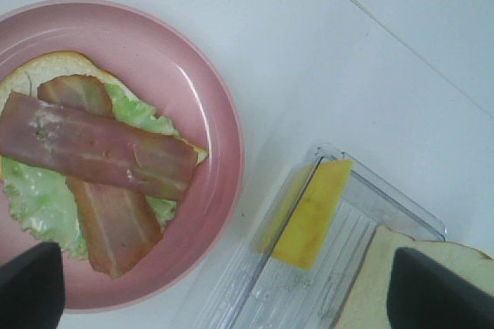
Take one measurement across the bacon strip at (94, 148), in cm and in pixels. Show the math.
Actual size ≈ 4.3 cm
Edge pixels: (86, 180), (104, 116)
Apparent size = √((104 − 86)² + (180 − 116)²) = 66 px
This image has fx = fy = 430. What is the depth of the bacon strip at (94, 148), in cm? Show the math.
Distance from the camera = focal length × actual size ÷ apparent size = 430 × 4.3 ÷ 66 = 28.0 cm
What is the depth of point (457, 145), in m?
0.42
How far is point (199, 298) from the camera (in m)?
0.33
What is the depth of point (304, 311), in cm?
36.0
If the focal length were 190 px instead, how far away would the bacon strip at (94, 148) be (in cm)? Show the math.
Distance from the camera = focal length × actual size ÷ apparent size = 190 × 4.3 ÷ 66 = 12.4 cm
